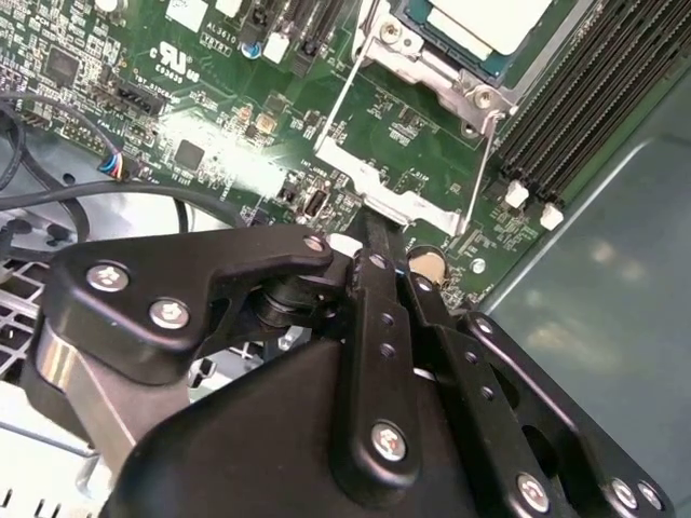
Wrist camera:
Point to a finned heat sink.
No finned heat sink in view
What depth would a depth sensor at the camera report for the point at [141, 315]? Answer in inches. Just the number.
2.6
